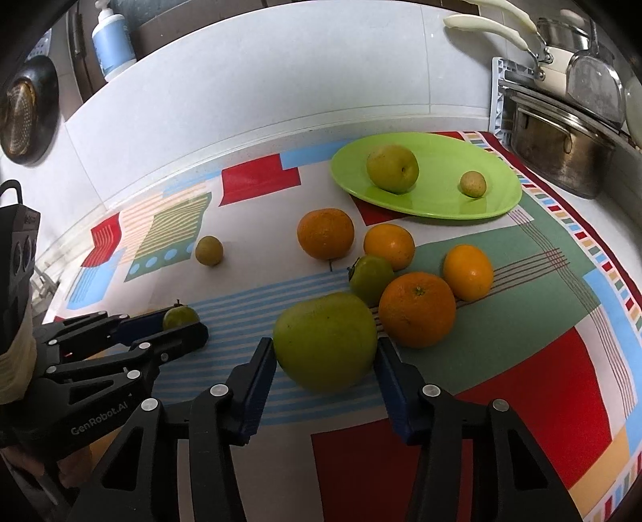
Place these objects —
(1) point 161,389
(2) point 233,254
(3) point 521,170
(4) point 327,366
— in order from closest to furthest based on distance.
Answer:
(4) point 327,366, (1) point 161,389, (2) point 233,254, (3) point 521,170

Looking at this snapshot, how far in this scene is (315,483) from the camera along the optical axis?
0.09 metres

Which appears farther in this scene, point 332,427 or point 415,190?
point 415,190

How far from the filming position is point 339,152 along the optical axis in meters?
0.28

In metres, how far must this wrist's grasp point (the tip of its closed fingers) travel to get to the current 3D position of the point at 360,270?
0.05

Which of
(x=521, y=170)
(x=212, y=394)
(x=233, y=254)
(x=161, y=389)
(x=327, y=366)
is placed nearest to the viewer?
(x=212, y=394)

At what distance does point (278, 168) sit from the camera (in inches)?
12.00

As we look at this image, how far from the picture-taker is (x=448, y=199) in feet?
0.69

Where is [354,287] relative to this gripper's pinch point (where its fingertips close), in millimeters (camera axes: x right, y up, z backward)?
(16, 30, -18)

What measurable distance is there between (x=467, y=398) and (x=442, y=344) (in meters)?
0.04

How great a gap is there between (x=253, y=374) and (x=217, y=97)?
35.0cm

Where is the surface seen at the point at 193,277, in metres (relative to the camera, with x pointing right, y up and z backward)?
(-0.119, -0.001, -0.202)

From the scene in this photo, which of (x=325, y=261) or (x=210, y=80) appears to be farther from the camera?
(x=210, y=80)

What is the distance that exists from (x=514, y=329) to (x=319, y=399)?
0.419 feet

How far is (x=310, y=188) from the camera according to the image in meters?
0.27

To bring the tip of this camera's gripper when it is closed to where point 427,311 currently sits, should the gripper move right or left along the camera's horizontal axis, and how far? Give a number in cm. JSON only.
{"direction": "right", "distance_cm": 4.8}

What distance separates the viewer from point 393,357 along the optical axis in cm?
9.3

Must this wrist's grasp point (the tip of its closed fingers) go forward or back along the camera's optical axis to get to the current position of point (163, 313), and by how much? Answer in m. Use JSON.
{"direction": "forward", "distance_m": 0.020}

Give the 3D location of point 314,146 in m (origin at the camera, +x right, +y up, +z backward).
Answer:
(-0.015, 0.185, -0.317)

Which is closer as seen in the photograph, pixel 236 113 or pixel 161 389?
pixel 161 389

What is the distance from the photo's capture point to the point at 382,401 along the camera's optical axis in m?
0.11

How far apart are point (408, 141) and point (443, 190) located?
5.00 inches

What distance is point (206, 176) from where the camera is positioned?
0.31 m

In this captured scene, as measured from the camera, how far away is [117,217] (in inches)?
11.79

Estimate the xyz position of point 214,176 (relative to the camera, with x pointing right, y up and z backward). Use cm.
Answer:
(-15.8, 14.3, -30.9)

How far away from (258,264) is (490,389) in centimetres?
18.8

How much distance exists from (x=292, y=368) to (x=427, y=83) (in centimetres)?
42.2
